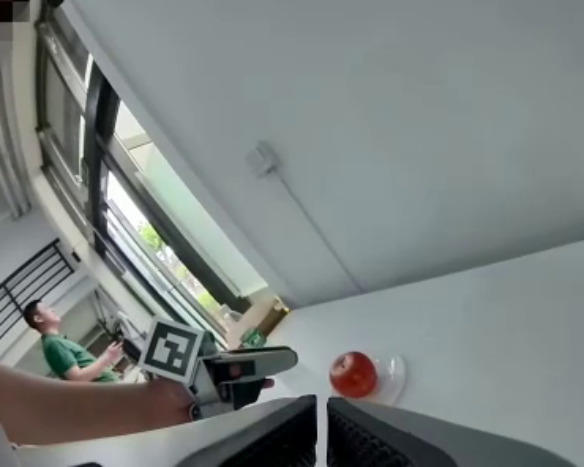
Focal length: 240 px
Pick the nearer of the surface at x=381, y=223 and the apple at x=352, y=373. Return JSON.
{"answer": "apple at x=352, y=373"}
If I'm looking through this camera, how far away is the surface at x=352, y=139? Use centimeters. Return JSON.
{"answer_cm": 57.8}
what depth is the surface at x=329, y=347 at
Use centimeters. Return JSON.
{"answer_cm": 53.5}
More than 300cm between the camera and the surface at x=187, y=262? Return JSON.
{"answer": false}
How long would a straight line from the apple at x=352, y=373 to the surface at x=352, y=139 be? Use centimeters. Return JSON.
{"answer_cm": 52.5}
